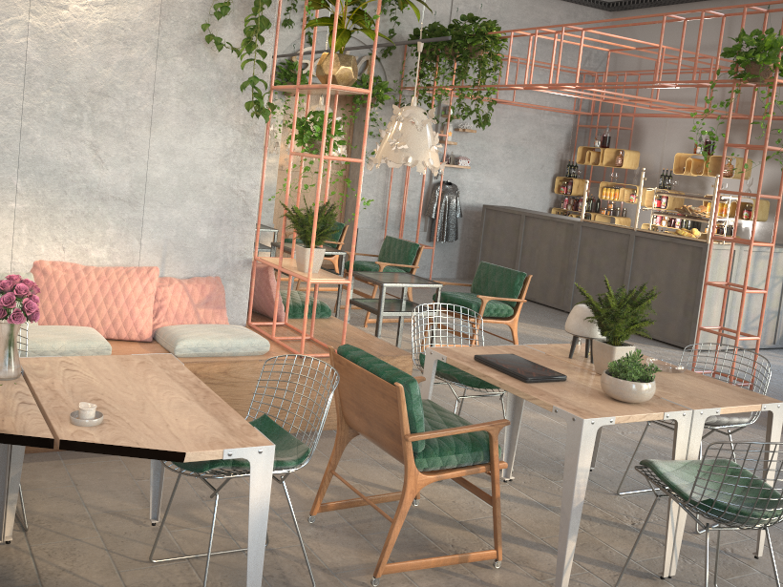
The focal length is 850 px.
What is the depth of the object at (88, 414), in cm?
295.3
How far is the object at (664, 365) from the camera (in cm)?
472.5
